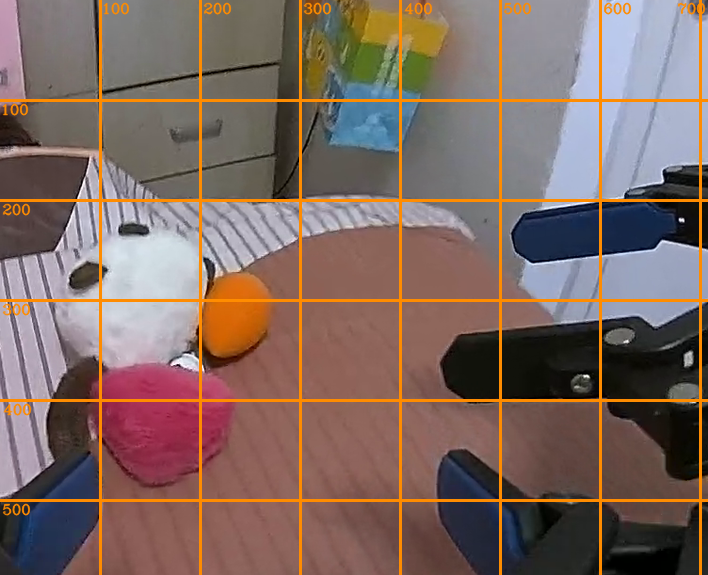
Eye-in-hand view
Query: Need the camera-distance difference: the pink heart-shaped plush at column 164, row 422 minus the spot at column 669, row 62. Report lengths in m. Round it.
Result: -0.45
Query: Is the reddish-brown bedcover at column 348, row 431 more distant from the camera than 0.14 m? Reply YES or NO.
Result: YES
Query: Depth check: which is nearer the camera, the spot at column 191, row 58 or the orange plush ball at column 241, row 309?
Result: orange plush ball at column 241, row 309
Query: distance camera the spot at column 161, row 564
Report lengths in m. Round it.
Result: 0.27
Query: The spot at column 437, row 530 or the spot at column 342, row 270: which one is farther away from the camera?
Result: spot at column 342, row 270
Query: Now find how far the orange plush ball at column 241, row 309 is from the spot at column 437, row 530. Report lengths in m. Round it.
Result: 0.15
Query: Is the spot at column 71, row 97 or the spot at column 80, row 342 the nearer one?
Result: spot at column 80, row 342
